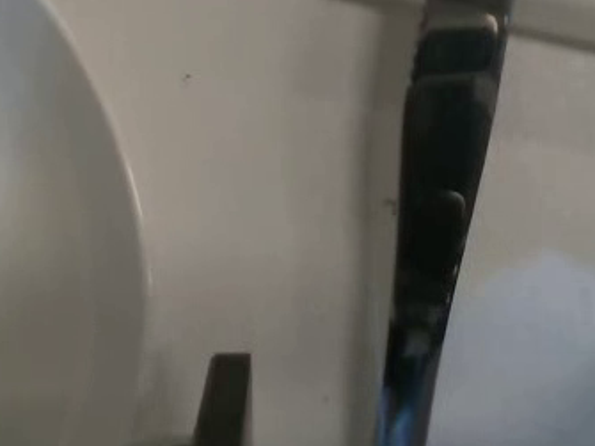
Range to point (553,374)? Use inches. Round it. The depth is 9in.
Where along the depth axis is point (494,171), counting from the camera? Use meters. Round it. 0.23m from the camera.
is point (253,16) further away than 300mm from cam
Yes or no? No
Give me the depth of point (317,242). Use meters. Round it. Maybe 0.22m.
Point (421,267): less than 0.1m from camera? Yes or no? No
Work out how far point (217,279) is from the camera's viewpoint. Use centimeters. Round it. I'd say 22cm.
